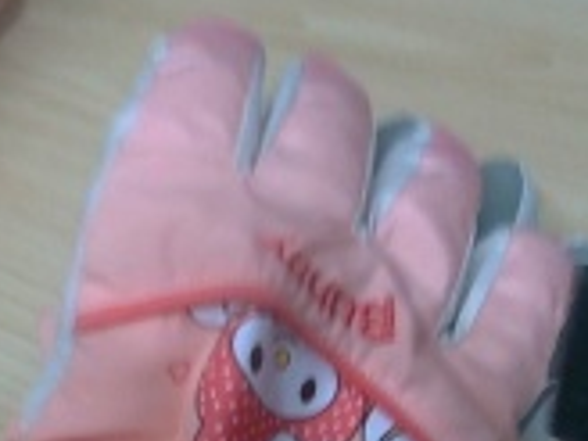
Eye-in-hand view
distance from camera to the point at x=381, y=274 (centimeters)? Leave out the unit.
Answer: 16.1
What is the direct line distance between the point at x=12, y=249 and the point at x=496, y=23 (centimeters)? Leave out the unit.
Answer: 20.2
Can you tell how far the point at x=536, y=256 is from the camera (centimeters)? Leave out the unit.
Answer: 19.5
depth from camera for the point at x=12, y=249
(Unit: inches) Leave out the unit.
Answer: 10.7
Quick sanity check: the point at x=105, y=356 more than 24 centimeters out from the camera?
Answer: Nope.
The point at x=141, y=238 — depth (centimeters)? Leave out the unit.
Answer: 14.7
